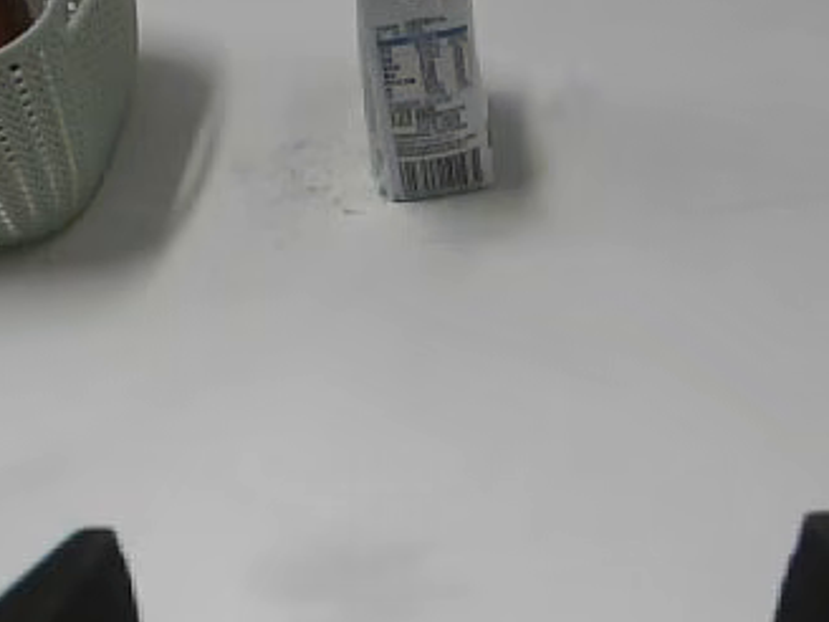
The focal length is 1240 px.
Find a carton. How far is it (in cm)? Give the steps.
Pixel: (418, 26)
Edges: (357, 30), (472, 18)
Apparent size = √((472 − 357)² + (30 − 18)²) = 116 px
Real size ≈ 3.9 cm
Depth = focal length × real size / apparent size = 1240 × 3.9 / 116 = 41.7 cm
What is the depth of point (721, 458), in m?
0.386
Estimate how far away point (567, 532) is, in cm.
37.3
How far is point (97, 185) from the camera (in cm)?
47.8
